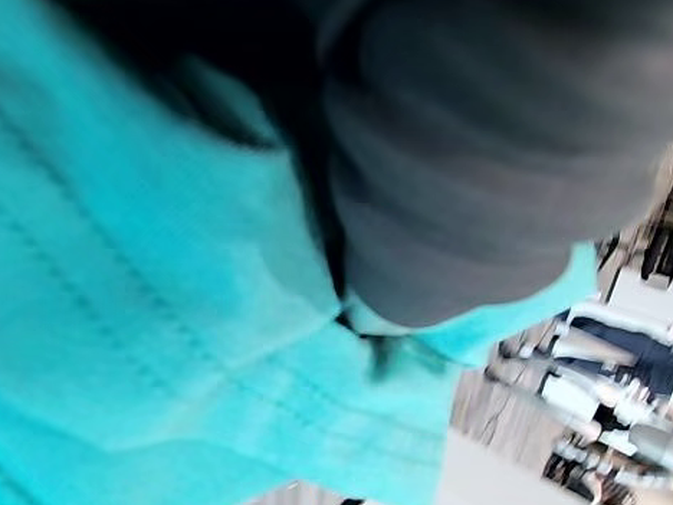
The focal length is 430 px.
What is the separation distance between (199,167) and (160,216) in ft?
0.040

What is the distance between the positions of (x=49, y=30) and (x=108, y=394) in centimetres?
6.4

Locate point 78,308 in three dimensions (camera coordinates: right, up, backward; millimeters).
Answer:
(-48, -11, -79)

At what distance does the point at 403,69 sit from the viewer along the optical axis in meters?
0.072

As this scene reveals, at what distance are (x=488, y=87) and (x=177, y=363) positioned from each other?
7.5 centimetres

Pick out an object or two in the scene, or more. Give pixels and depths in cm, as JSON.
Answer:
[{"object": "teal cloth", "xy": [65, 360], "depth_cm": 7.8}]

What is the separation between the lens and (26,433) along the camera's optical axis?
83 mm

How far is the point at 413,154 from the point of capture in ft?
0.252

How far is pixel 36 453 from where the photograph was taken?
0.279 ft

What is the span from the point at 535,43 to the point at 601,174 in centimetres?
2.9

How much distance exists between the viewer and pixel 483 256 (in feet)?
0.300

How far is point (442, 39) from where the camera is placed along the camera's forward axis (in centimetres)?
6.8

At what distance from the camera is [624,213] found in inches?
3.40

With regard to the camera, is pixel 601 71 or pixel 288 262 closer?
pixel 601 71

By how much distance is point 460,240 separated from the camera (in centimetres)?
8.7

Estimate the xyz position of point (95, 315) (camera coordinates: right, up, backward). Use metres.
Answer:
(-0.045, -0.012, -0.080)

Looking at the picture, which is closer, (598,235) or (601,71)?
(601,71)
